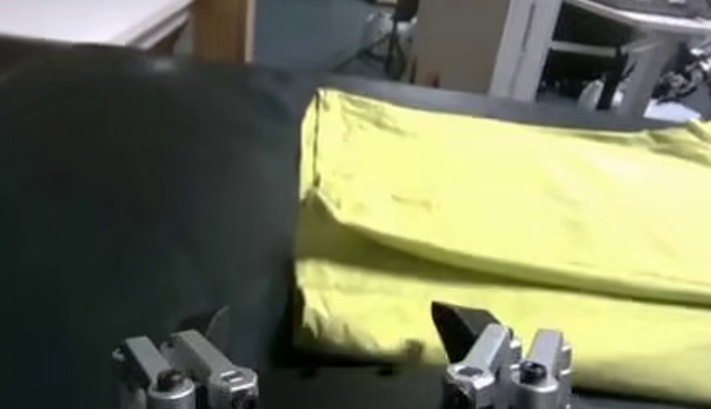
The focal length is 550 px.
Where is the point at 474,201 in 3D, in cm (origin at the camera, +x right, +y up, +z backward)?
(7.9, 0.2, -37.5)

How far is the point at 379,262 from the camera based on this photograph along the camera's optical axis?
290 mm

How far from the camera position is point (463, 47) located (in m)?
1.384

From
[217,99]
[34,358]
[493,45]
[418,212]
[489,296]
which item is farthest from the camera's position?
[493,45]

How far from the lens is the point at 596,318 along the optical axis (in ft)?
0.928

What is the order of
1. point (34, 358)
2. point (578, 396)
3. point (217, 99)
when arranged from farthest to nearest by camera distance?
point (217, 99) > point (578, 396) > point (34, 358)

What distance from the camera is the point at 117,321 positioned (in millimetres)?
230

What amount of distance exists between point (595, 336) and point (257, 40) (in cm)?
384.1

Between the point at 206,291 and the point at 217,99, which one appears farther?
the point at 217,99

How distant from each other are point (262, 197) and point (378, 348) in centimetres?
14.6

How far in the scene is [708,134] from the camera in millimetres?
560

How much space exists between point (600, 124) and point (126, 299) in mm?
497

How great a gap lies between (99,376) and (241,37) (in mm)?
932

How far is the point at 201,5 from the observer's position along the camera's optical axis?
1092mm

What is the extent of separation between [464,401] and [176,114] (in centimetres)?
35.4

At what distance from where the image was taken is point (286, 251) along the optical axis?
298 mm

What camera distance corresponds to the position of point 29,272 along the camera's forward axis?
246mm

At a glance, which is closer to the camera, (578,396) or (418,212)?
(578,396)

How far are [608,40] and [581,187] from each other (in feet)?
13.378

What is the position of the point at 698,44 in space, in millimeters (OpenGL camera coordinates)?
(1263, 594, -2100)

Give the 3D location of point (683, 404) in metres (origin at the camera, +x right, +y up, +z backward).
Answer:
(0.138, -0.084, -0.245)

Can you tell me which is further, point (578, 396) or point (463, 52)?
point (463, 52)

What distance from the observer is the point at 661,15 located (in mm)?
1411
